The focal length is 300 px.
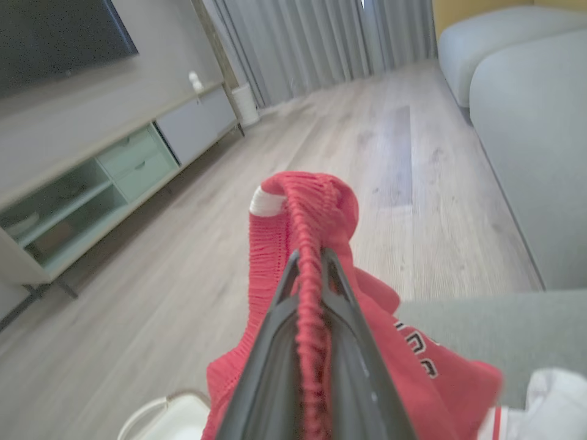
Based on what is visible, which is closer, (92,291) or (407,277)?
(407,277)

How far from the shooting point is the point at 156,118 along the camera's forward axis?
76.08 inches

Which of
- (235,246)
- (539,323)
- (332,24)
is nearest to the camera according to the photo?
(539,323)

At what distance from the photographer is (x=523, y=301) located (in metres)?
0.291

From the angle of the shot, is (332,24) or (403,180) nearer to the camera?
(403,180)

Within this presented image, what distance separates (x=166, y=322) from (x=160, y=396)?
291 mm

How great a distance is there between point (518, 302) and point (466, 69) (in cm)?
137.7

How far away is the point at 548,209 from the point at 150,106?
8.364 ft

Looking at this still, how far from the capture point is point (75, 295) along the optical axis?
142.9 cm

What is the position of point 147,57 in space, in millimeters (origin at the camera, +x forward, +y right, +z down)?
(2375, -1118, -1248)

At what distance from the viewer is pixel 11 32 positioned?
1516mm

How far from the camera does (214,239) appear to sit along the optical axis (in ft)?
4.746

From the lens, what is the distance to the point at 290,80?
3.488 metres

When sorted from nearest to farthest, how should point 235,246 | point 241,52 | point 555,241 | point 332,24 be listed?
point 555,241
point 235,246
point 332,24
point 241,52

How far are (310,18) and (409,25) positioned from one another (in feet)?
3.241

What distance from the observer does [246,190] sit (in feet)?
5.864

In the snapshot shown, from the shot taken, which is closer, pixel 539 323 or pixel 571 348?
pixel 571 348

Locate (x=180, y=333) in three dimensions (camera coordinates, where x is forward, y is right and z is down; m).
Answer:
(1.020, -0.385, 0.389)

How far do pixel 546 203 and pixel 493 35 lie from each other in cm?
121.3

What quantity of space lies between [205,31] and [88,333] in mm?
2707

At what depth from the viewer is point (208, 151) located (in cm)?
282.1

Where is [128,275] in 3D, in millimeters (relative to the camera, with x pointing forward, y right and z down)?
(1457, -786, 269)

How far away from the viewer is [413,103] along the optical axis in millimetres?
2001
